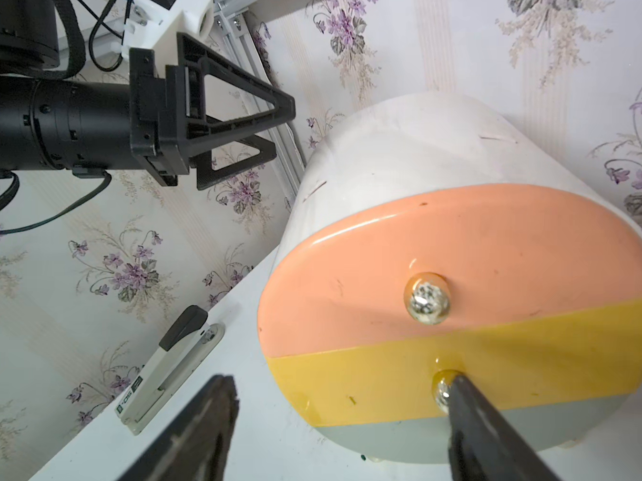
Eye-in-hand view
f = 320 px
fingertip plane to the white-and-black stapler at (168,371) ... 22.9cm
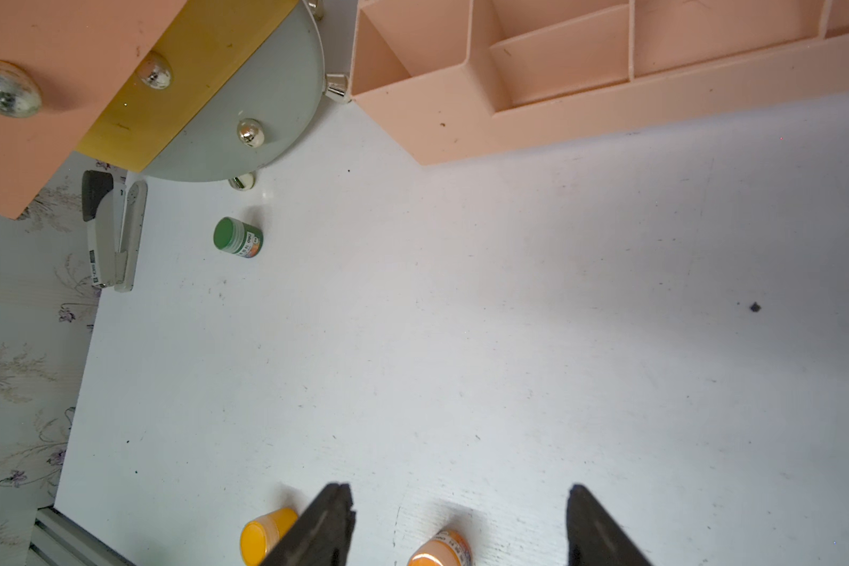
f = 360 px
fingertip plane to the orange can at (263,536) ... 11.2cm
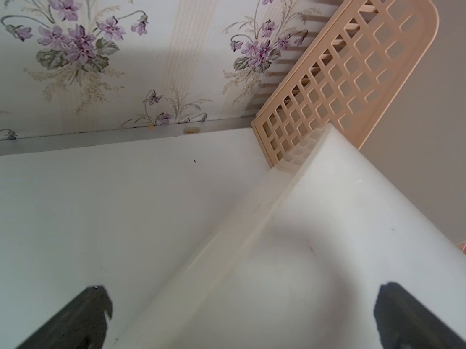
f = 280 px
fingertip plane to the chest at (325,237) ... 2.8cm
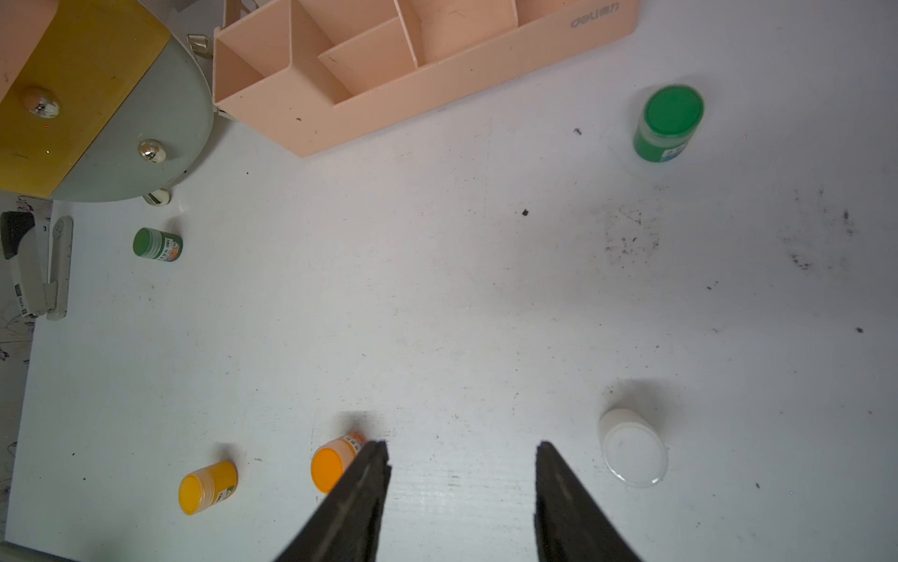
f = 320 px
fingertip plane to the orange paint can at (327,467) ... 9.3cm
